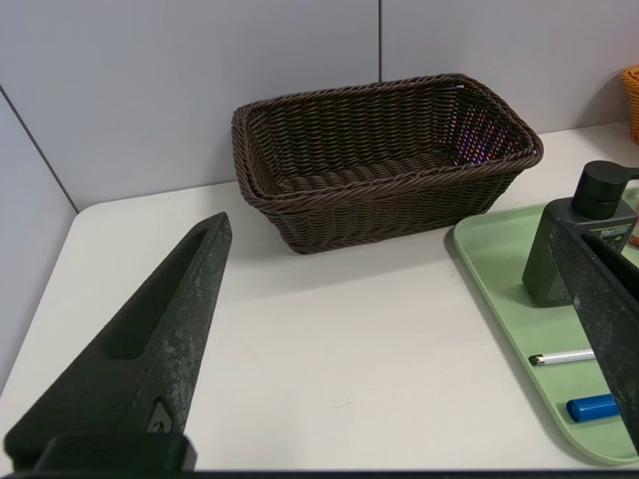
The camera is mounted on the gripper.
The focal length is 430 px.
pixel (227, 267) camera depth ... 461 millimetres
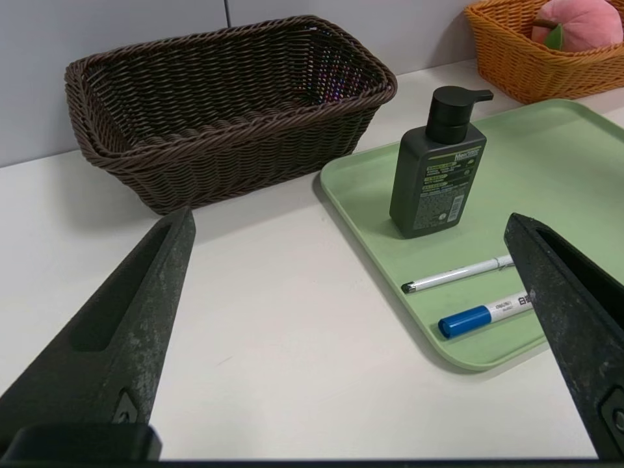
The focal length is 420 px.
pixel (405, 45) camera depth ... 595 millimetres
